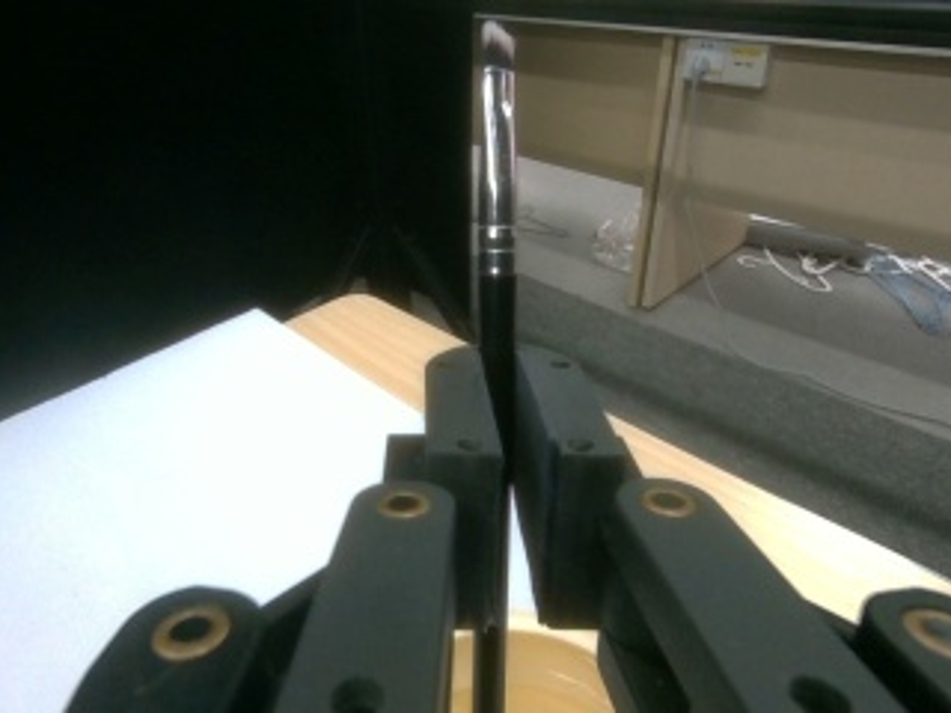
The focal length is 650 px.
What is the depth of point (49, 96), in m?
0.779
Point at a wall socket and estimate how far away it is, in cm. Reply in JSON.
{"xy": [732, 63], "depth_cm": 139.2}
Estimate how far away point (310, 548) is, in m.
0.315
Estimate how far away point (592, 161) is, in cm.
176.5
